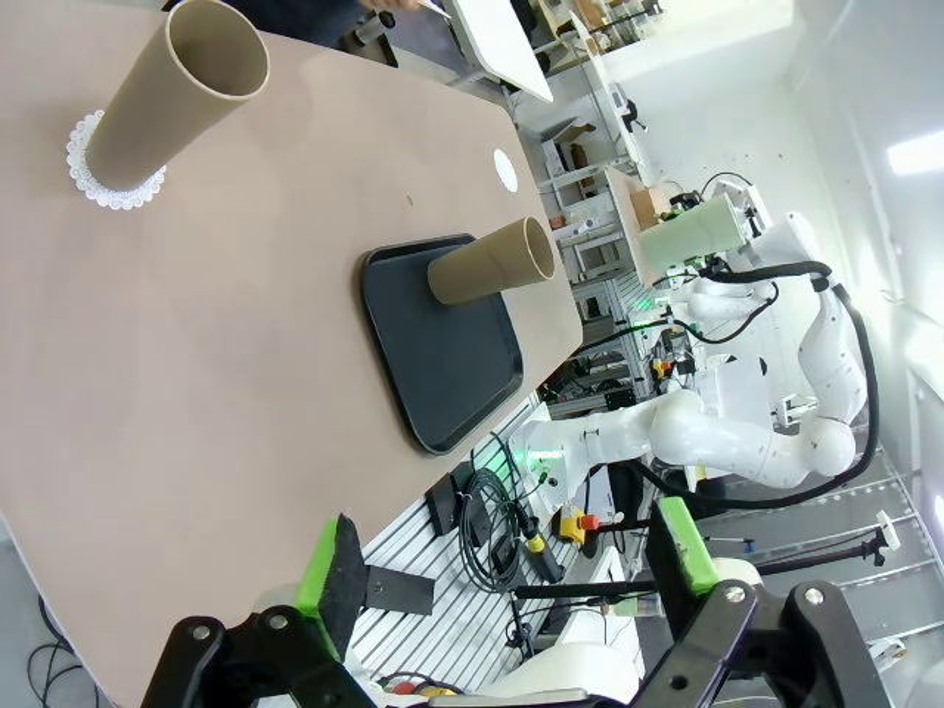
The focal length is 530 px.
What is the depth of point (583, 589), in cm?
80.1
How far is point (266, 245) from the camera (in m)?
0.492
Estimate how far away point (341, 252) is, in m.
0.586
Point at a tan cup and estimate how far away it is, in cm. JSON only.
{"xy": [211, 43], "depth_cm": 30.7}
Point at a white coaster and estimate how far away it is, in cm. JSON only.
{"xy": [115, 199], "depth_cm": 35.3}
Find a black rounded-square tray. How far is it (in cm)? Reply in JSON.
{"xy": [453, 365], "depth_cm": 73.4}
